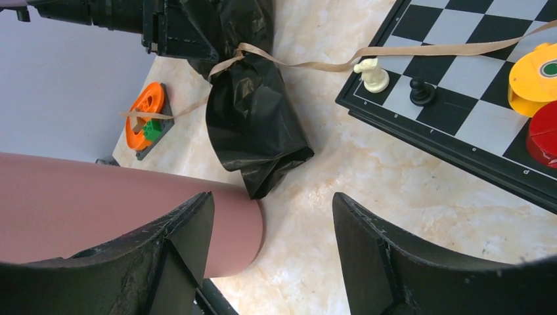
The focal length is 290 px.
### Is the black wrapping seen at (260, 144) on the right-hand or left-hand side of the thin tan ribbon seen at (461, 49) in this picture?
Left.

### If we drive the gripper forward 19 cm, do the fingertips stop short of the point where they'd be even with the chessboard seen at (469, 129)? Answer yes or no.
No.

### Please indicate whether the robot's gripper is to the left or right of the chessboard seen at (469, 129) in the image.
Left.

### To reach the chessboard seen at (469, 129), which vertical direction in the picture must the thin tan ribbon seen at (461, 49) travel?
Down.

